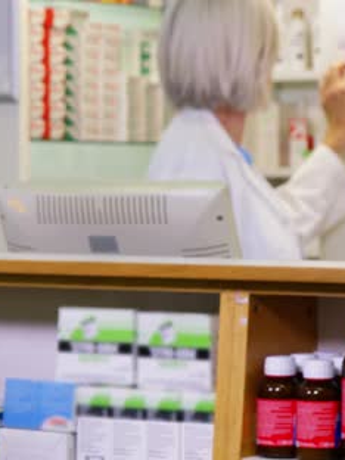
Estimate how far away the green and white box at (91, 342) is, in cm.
252.3
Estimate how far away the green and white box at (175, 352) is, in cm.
245.1
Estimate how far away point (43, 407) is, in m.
2.541
